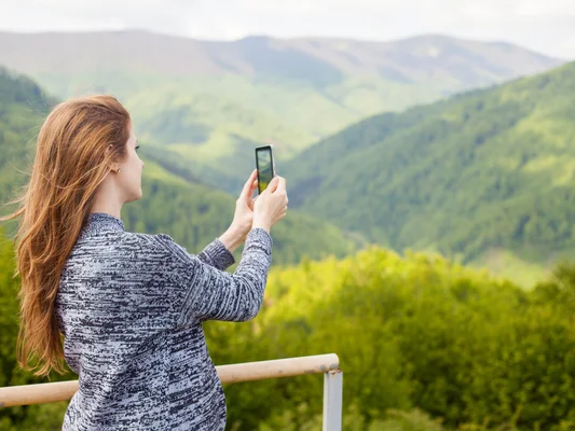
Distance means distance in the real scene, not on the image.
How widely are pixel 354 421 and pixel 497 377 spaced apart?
1770cm

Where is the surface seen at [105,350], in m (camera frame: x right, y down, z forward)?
(-0.35, 0.26, 1.25)

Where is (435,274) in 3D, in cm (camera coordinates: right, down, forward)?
(1003, 399, 4397)

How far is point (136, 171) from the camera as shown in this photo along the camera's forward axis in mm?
1366

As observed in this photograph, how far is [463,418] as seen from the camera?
2317 cm

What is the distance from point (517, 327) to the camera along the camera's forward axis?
2438 centimetres

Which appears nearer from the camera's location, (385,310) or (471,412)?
(471,412)

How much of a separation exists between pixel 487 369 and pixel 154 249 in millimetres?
23159

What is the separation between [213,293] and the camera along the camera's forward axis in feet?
4.16

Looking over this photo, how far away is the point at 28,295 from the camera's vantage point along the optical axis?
1.34 metres

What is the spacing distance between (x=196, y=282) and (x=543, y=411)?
23.2 m

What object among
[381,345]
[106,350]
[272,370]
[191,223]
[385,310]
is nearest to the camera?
[106,350]

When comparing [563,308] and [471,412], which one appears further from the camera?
[563,308]

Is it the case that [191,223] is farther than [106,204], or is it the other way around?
[191,223]

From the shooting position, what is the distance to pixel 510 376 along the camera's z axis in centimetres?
2194

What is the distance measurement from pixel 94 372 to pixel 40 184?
390 mm

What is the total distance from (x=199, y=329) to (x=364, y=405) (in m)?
16.8

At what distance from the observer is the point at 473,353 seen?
982 inches

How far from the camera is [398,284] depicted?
32.7 metres

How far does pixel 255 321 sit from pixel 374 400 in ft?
31.9

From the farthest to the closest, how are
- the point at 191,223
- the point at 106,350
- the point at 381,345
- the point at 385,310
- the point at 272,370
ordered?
the point at 191,223, the point at 385,310, the point at 381,345, the point at 272,370, the point at 106,350

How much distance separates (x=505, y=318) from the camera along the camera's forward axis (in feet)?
86.8

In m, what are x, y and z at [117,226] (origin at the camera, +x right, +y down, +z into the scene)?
(-0.34, 0.02, 1.28)
